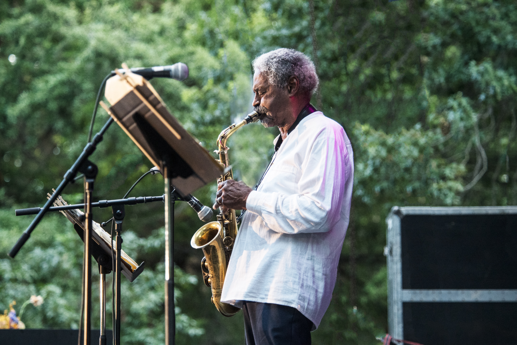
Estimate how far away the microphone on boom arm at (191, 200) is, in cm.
774.5
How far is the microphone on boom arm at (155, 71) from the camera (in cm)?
727.7
